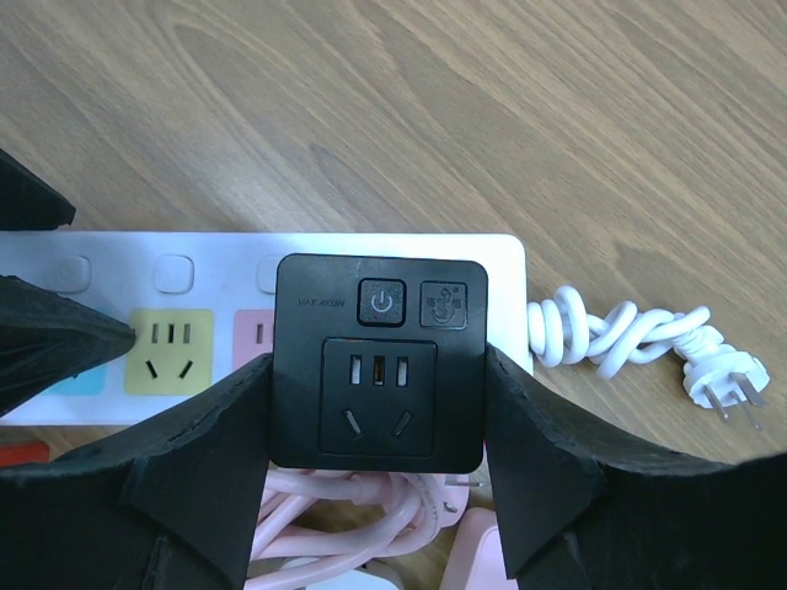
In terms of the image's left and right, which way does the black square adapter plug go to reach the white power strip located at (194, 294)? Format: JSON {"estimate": "left"}
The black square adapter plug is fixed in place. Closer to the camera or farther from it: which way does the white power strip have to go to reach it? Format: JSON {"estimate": "closer"}
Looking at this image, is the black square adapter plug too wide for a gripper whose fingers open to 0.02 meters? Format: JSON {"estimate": true}
